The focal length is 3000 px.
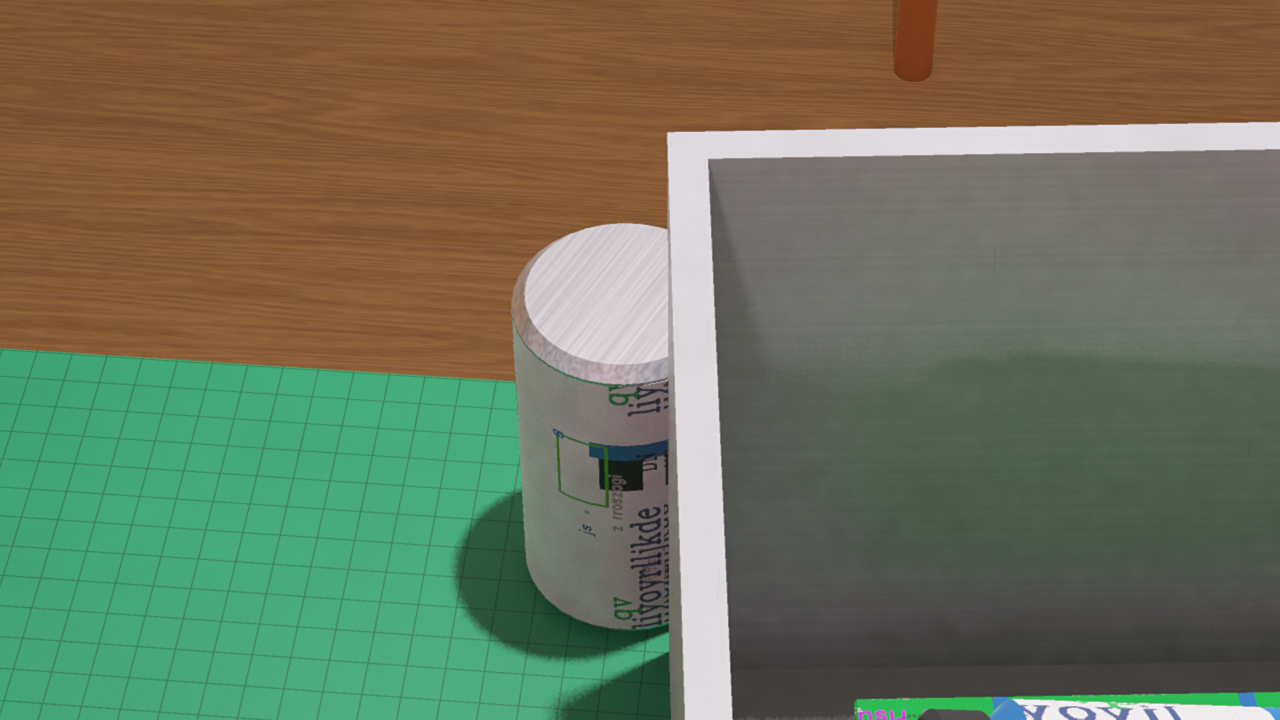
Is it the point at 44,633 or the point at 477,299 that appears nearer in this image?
the point at 44,633

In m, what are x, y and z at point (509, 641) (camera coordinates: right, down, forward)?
(-0.041, 0.089, 0.943)

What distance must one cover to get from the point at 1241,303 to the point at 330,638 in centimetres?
30.9

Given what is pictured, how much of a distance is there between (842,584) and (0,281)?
123.9 centimetres

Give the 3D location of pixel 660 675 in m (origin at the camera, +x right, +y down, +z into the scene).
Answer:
(0.006, 0.098, 0.933)

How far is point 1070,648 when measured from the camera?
925mm

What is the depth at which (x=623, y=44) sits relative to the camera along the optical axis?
7.192 ft

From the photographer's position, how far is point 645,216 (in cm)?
206.8

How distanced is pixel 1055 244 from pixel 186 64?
1.47 m

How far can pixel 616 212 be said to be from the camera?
207.1 centimetres

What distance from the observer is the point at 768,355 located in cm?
82.7

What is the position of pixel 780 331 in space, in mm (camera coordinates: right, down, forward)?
(38, -8, 820)

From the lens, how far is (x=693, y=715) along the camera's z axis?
0.65m

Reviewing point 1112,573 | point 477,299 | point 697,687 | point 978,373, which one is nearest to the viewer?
point 697,687

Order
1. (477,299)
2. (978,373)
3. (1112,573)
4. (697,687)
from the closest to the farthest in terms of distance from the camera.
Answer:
(697,687), (978,373), (1112,573), (477,299)

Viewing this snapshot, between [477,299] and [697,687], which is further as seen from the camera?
[477,299]

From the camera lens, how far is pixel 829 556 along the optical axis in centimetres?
89.1

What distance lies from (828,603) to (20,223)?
4.168 feet

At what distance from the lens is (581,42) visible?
2.19 metres

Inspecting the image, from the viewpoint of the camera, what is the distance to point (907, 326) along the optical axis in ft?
2.69

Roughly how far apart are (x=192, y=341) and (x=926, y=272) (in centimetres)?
124.4

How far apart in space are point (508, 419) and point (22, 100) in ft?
4.05
